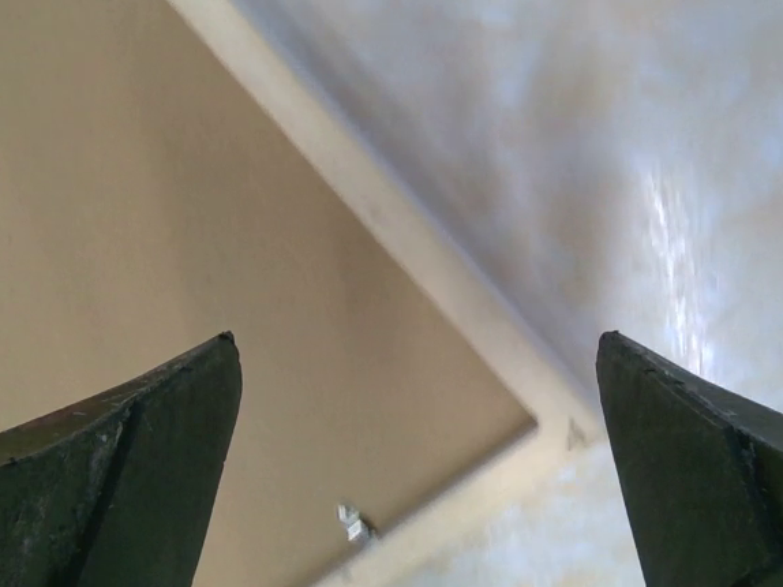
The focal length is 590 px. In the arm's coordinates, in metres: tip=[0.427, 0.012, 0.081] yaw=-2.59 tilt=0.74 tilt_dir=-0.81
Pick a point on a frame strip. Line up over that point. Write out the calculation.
Frame strip: at (401, 225)
Spot straight below the gripper: (454, 296)
Offset right in the picture ≈ -0.019 m
Offset up in the picture ≈ 0.025 m
Picture right, in the arm's axes = (cos(yaw), sin(yaw)) = (cos(-2.59), sin(-2.59)) = (-0.852, -0.524)
Picture up, in the arm's axes = (-sin(yaw), cos(yaw)) = (0.524, -0.852)
Move = offset right · picture right + offset up · picture up = -0.019 · (-0.852, -0.524) + 0.025 · (0.524, -0.852) = (0.029, -0.011) m
New position = tip + move = (0.427, 0.012) + (0.029, -0.011) = (0.456, 0.001) m
Length of the move = √(0.029² + (-0.011)²) = 0.031 m
Already lined up (within 0.02 m)? 0.031 ≥ 0.02, so no
